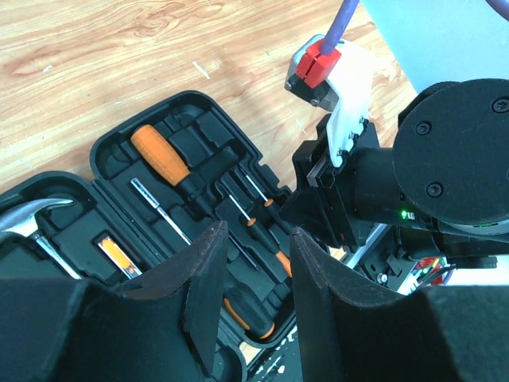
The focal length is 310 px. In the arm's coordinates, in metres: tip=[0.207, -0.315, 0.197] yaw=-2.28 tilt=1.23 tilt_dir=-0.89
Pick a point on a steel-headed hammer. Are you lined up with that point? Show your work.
Steel-headed hammer: pixel (33, 216)
Where the gripper would land, going straight down: (174, 263)
Error right in the picture: about -0.119 m
Error up in the picture: about 0.026 m
Picture right, in the arm's axes = (cos(yaw), sin(yaw)) = (cos(-2.28), sin(-2.28)) = (-0.651, -0.759)
Picture up, in the arm's axes = (-sin(yaw), cos(yaw)) = (0.759, -0.651)
Move = error right * picture right + error up * picture up = -0.119 * (-0.651, -0.759) + 0.026 * (0.759, -0.651) = (0.097, 0.073) m
Goal = tip + move = (0.207, -0.315) + (0.097, 0.073) = (0.304, -0.242) m
Length of the move = sqrt(0.097^2 + 0.073^2) = 0.121 m
Lined up (within 0.02 m)? 0.121 >= 0.02, so no
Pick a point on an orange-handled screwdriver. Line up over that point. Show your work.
Orange-handled screwdriver: pixel (162, 164)
Where the gripper would land, going straight down: (174, 263)
Error right in the picture: about -0.027 m
Error up in the picture: about 0.087 m
Picture right, in the arm's axes = (cos(yaw), sin(yaw)) = (cos(-2.28), sin(-2.28)) = (-0.651, -0.759)
Picture up, in the arm's axes = (-sin(yaw), cos(yaw)) = (0.759, -0.651)
Move = error right * picture right + error up * picture up = -0.027 * (-0.651, -0.759) + 0.087 * (0.759, -0.651) = (0.084, -0.036) m
Goal = tip + move = (0.207, -0.315) + (0.084, -0.036) = (0.291, -0.351) m
Length of the move = sqrt(0.084^2 + (-0.036)^2) = 0.091 m
Already lined up (within 0.02 m)? 0.091 >= 0.02, so no
